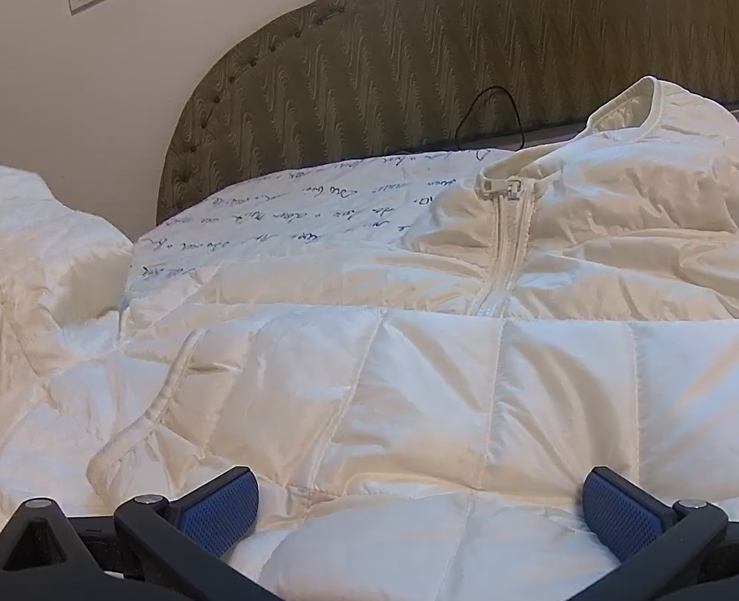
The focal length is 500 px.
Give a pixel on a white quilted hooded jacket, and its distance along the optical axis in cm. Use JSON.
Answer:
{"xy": [502, 388], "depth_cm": 16.5}

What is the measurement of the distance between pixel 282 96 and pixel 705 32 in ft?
3.537

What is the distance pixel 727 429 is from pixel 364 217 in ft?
1.234

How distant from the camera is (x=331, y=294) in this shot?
248 mm

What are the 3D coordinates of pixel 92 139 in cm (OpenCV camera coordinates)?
(-53.2, -31.5, 83.6)

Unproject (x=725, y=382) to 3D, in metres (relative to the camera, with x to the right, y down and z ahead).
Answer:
(0.113, 0.024, 0.132)

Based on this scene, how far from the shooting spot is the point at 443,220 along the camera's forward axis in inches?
10.77

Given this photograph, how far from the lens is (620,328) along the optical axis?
16.6 centimetres

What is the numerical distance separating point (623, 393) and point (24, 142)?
1.057m

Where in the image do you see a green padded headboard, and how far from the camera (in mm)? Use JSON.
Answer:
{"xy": [502, 33], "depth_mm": 899}

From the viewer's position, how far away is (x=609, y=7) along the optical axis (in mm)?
917

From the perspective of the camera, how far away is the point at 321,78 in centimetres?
86.4

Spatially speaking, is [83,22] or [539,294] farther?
[83,22]

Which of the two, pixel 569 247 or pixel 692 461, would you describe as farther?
pixel 569 247

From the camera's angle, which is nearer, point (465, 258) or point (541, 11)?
point (465, 258)

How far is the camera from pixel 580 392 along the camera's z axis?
0.150 metres

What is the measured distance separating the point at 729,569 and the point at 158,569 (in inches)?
3.84

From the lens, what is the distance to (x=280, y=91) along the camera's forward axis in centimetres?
85.8

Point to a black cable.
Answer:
(496,87)

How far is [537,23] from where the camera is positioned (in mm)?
904
